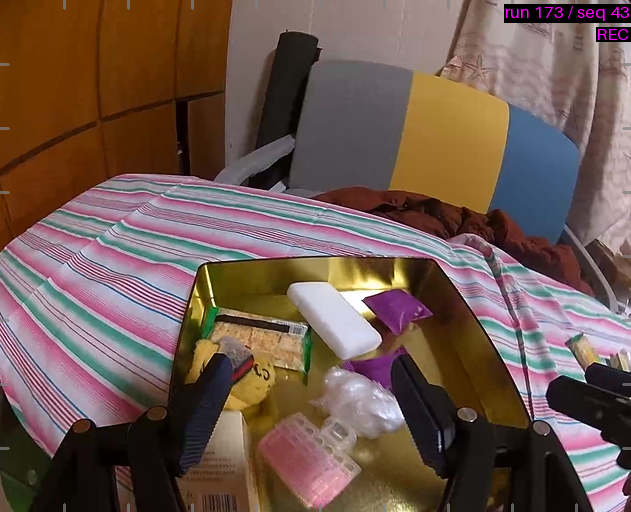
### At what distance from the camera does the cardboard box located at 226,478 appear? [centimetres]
Roughly 11.5 cm.

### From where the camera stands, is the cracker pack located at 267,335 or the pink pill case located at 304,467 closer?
The pink pill case.

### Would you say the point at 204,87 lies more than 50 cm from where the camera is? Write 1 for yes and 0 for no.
1

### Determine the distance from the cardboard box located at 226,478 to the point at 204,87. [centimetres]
Roughly 137.6 cm.

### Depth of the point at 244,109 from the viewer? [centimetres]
Roughly 126.7 cm.

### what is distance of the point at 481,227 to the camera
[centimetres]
Roughly 73.0 cm.

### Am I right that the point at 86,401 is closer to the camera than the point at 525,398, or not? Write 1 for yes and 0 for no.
1

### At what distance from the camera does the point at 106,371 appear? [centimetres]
Roughly 20.4 cm.

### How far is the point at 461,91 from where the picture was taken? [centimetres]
Roughly 77.4 cm.

